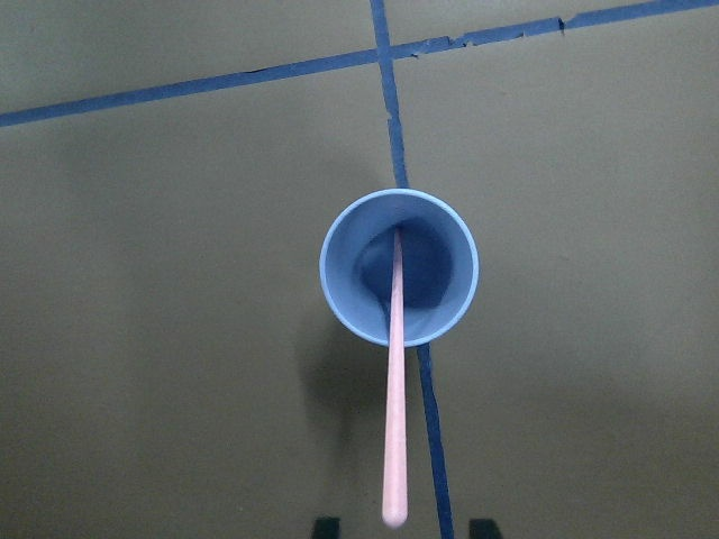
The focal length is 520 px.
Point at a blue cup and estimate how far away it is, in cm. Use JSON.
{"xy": [440, 257], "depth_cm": 35.5}
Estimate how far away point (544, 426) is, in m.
0.375
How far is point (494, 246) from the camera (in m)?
0.376
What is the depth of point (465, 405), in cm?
37.9
